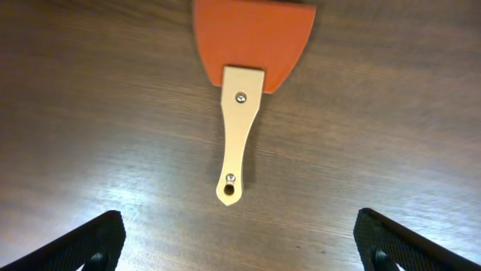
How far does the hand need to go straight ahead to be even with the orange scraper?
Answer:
14.6 cm
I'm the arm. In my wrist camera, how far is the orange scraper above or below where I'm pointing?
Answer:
6.0 cm up
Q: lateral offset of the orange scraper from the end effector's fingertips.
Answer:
1.0 cm to the right
